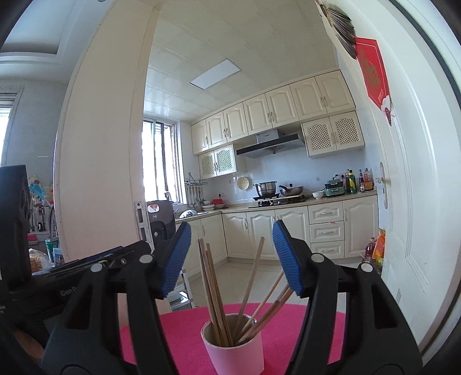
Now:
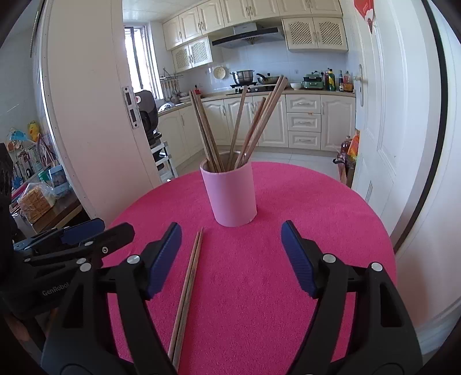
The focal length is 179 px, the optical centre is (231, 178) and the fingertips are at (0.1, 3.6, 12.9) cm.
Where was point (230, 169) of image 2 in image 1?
[236, 337]
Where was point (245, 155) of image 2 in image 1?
[256, 321]
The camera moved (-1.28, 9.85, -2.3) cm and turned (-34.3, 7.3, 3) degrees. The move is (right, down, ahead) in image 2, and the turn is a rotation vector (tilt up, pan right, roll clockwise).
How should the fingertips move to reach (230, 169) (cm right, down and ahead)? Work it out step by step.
Same point in image 1: (236, 337)
Lens distortion: too large to triangulate
Depth by eye: about 30.7 cm
Right of the camera = (x - centre x) * depth / focal length = (230 - 231) * 30.7 / 179 = -0.2 cm
Down from the camera = (y - centre y) * depth / focal length = (169 - 178) * 30.7 / 179 = -1.5 cm
From the fingertips = (right, down, depth) - fingertips = (-0.2, -1.5, 30.7) - (0.1, 3.6, 12.9) = (-0.3, -5.1, 17.8) cm
Would the fingertips close on that exact spot? no
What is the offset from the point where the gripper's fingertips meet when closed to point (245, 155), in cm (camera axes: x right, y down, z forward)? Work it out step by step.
Same point in image 1: (256, 321)
Lens distortion: too large to triangulate
Depth by eye: about 25.5 cm
Right of the camera = (x - centre x) * depth / focal length = (245 - 231) * 25.5 / 179 = 2.0 cm
Down from the camera = (y - centre y) * depth / focal length = (155 - 178) * 25.5 / 179 = -3.3 cm
From the fingertips = (right, down, depth) - fingertips = (2.0, -3.3, 25.5) - (0.1, 3.6, 12.9) = (1.9, -6.9, 12.6) cm
Would the fingertips close on that exact spot? no
